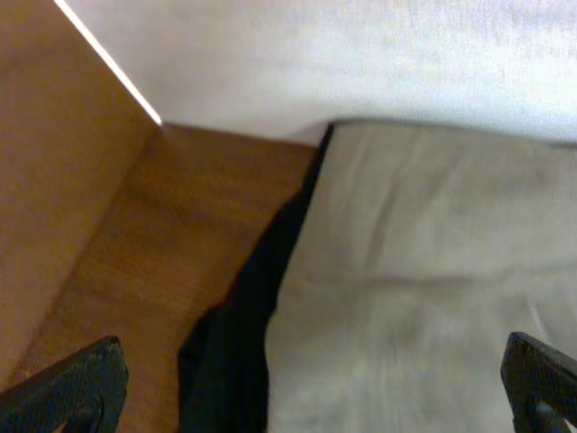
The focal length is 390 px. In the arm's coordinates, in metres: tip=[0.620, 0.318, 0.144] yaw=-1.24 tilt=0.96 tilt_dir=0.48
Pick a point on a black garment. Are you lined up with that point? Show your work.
Black garment: at (221, 356)
Spot straight below the gripper: (357, 386)
Offset right in the image ≈ -0.079 m
Offset up in the image ≈ 0.019 m
Image right, in the arm's axes = (cos(yaw), sin(yaw)) = (cos(-1.24), sin(-1.24)) = (0.325, -0.946)
Image up, in the arm's axes = (-sin(yaw), cos(yaw)) = (0.946, 0.325)
Move = offset right * image right + offset up * image up = -0.079 * (0.325, -0.946) + 0.019 * (0.946, 0.325) = (-0.008, 0.081) m
New position = tip + move = (0.620, 0.318) + (-0.008, 0.081) = (0.612, 0.399) m
Distance to move = sqrt((-0.008)^2 + 0.081^2) = 0.081 m
Lined up (within 0.02 m)? 0.081 >= 0.02, so no
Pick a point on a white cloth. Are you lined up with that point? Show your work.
White cloth: at (482, 235)
Spot straight below the gripper: (357, 386)
Offset right in the image ≈ 0.067 m
Offset up in the image ≈ 0.072 m
Image right, in the arm's axes = (cos(yaw), sin(yaw)) = (cos(-1.24), sin(-1.24)) = (0.325, -0.946)
Image up, in the arm's axes = (-sin(yaw), cos(yaw)) = (0.946, 0.325)
Move = offset right * image right + offset up * image up = 0.067 * (0.325, -0.946) + 0.072 * (0.946, 0.325) = (0.090, -0.040) m
New position = tip + move = (0.620, 0.318) + (0.090, -0.040) = (0.710, 0.278) m
Distance to move = sqrt(0.090^2 + (-0.040)^2) = 0.098 m
Lined up (within 0.02 m)? 0.098 >= 0.02, so no
